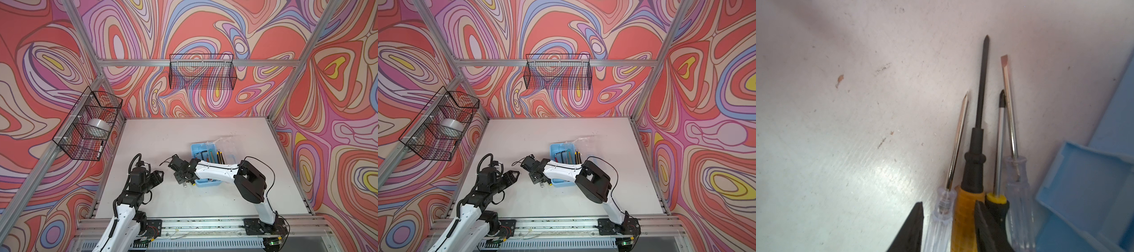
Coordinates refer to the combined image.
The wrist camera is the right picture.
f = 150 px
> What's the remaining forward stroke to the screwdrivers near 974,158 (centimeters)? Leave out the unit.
2.2
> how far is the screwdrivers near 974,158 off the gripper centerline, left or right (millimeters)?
21 to the right
